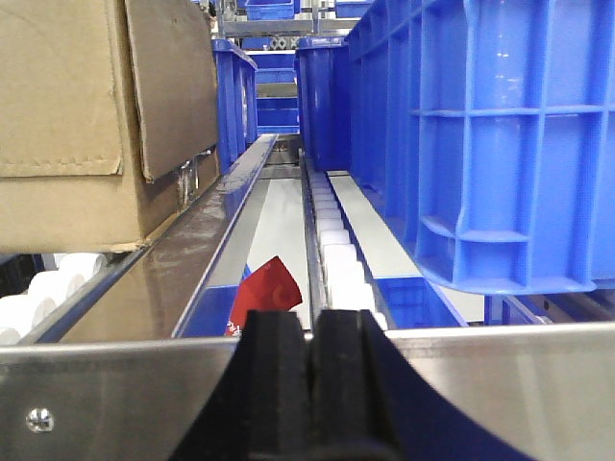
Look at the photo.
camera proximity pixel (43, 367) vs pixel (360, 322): Pixel (360, 322)
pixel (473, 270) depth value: 233 mm
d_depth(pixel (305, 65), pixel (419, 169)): 399 mm
